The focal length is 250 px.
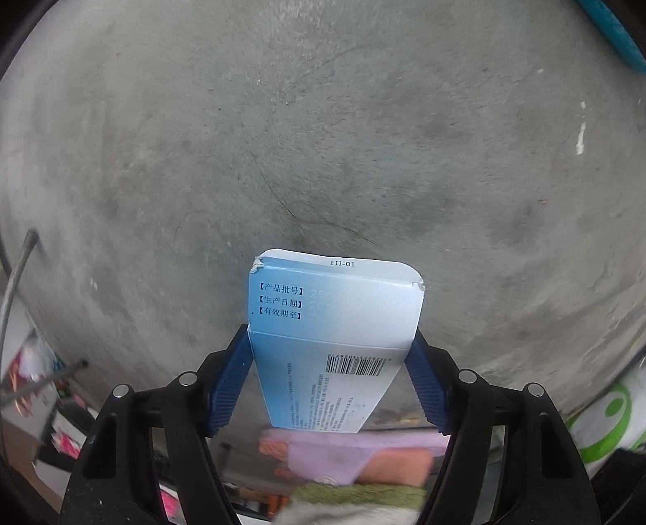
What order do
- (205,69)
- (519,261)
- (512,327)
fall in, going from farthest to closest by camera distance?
(512,327) > (519,261) > (205,69)

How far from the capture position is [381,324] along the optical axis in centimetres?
9.1

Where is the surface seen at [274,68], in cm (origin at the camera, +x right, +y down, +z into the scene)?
(-2.1, -8.0, 8.0)

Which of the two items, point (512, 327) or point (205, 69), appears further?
point (512, 327)

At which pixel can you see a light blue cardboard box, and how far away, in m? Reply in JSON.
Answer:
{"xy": [332, 344], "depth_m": 0.096}

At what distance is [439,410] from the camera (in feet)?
0.21

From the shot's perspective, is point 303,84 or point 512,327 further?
point 512,327

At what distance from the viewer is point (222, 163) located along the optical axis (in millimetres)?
103

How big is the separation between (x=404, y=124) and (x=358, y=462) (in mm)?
303

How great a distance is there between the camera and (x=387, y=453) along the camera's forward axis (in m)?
0.21

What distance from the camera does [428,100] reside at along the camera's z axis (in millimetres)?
78

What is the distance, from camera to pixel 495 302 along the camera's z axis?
11.9 cm

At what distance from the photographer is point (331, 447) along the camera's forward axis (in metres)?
0.22

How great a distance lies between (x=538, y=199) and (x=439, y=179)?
57 millimetres

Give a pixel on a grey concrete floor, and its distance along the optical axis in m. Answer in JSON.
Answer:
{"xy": [323, 138], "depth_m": 0.093}

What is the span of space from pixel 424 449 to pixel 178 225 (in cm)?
31.7

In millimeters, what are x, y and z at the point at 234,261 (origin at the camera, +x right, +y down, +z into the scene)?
(-48, -1, 129)

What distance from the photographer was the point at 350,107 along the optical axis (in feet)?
0.28

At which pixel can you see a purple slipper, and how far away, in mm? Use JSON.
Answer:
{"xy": [352, 451], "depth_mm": 214}

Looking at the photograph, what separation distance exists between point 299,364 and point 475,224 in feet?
0.33
